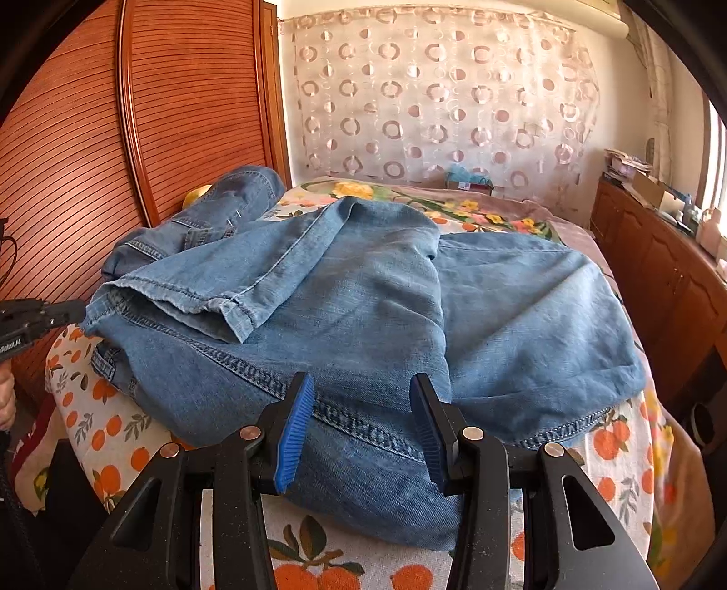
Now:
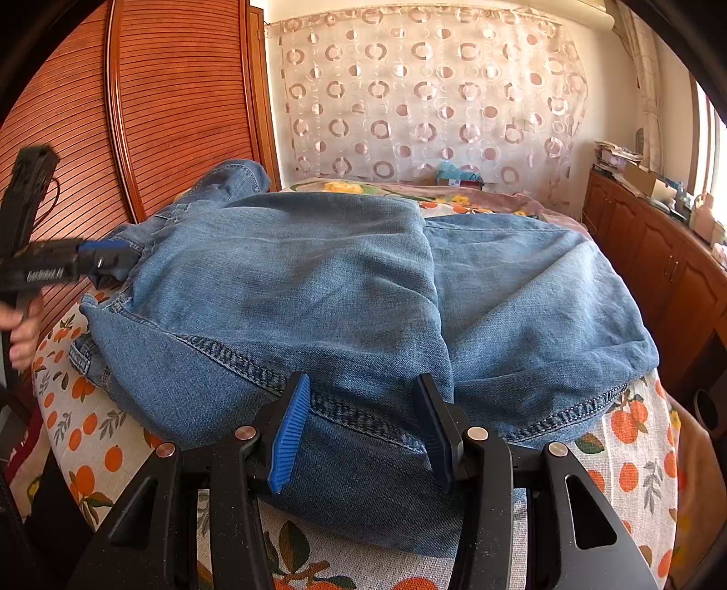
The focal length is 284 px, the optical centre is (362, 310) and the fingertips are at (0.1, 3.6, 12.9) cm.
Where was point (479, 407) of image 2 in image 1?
[474, 420]
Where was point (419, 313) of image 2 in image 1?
[426, 335]
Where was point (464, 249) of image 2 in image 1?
[470, 271]
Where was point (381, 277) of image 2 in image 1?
[392, 301]
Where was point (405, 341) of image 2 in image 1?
[413, 359]
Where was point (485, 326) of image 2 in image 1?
[484, 349]
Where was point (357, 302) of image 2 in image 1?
[369, 323]
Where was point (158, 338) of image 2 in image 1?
[184, 353]
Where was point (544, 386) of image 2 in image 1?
[532, 408]
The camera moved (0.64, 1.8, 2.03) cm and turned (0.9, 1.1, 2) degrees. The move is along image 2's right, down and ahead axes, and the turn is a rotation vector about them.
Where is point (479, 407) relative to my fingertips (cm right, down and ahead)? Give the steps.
Same point in image 1: (474, 420)
Lens distortion: too large to triangulate
Depth by eye ≈ 12.7 cm
Right of the camera ≈ 5.9 cm
Down from the camera ≈ 4.9 cm
From the fingertips = (right, down, depth) - fingertips = (5.9, 4.9, 12.7) - (0.1, 3.6, 12.9) = (5.8, 1.3, -0.2) cm
Is that point where the fingertips would close? no
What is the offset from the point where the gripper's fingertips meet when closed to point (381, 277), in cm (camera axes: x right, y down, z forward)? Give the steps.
Same point in image 1: (392, 301)
Lens distortion: small
With the camera's turn undone = (392, 301) rotated by (-0.9, -1.1, -2) degrees = (386, 305)
Shift in y = 305 - 277 = 28 px
Pixels from centre = 305 - 310 = -5 px
Depth = (focal length × move down - pixels from centre × move ahead) / shift = (284 × 1.8 - (-5) × 2.03) / 28 = (511.2 - (-10.15)) / 28 = 521.35 / 28 = 18.6 cm
Right of the camera = (x - centre x) × depth / focal length = (381 - 362) × 18.6 / 284 = 1.2 cm
Down from the camera = (y - centre y) × depth / focal length = (277 - 310) × 18.6 / 284 = -2.2 cm
From the fingertips = (right, down, depth) - fingertips = (1.2, -2.2, 18.6) - (0.1, 3.6, 12.9) = (1.1, -5.8, 5.7) cm
Is that point where the fingertips would close? no
